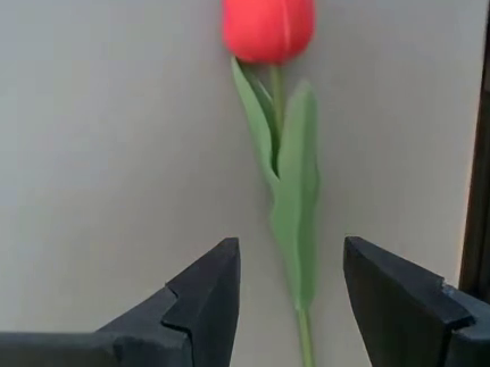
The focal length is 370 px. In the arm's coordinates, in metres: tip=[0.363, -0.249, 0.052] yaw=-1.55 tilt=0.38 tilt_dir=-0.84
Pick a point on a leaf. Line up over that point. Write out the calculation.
Leaf: pixel (297, 188)
Going straight down, the gripper lands at: (251, 232)
Offset right in the image ≈ 0.014 m
Offset up in the image ≈ 0.019 m
Image right, in the arm's axes = (cos(yaw), sin(yaw)) = (cos(-1.55), sin(-1.55)) = (0.021, -1.000)
Image up, in the arm's axes = (-sin(yaw), cos(yaw)) = (1.000, 0.021)
Move = offset right × image right + offset up × image up = 0.014 × (0.021, -1.000) + 0.019 × (1.000, 0.021) = (0.019, -0.014) m
Target = tip + move = (0.363, -0.249) + (0.019, -0.014) = (0.382, -0.263) m
Distance to move = √(0.019² + (-0.014)²) = 0.024 m
Lined up before moving (within 0.02 m)? 0.024 ≥ 0.02, so no
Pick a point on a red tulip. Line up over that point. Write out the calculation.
Red tulip: pixel (267, 11)
Going straight down, the gripper lands at: (251, 232)
Offset right in the image ≈ -0.002 m
Offset up in the image ≈ 0.076 m
Image right, in the arm's axes = (cos(yaw), sin(yaw)) = (cos(-1.55), sin(-1.55)) = (0.021, -1.000)
Image up, in the arm's axes = (-sin(yaw), cos(yaw)) = (1.000, 0.021)
Move = offset right × image right + offset up × image up = -0.002 × (0.021, -1.000) + 0.076 × (1.000, 0.021) = (0.076, 0.004) m
Target = tip + move = (0.363, -0.249) + (0.076, 0.004) = (0.439, -0.245) m
Distance to move = √(0.076² + 0.004²) = 0.076 m
Lined up before moving (within 0.02 m)? 0.076 ≥ 0.02, so no
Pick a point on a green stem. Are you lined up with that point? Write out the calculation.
Green stem: pixel (302, 313)
Going straight down, the gripper lands at: (251, 232)
Offset right in the image ≈ 0.022 m
Offset up in the image ≈ -0.037 m
Image right, in the arm's axes = (cos(yaw), sin(yaw)) = (cos(-1.55), sin(-1.55)) = (0.021, -1.000)
Image up, in the arm's axes = (-sin(yaw), cos(yaw)) = (1.000, 0.021)
Move = offset right × image right + offset up × image up = 0.022 × (0.021, -1.000) + (-0.037) × (1.000, 0.021) = (-0.037, -0.023) m
Target = tip + move = (0.363, -0.249) + (-0.037, -0.023) = (0.326, -0.272) m
Distance to move = √((-0.037)² + (-0.023)²) = 0.044 m
Lined up (within 0.02 m)? 0.044 ≥ 0.02, so no
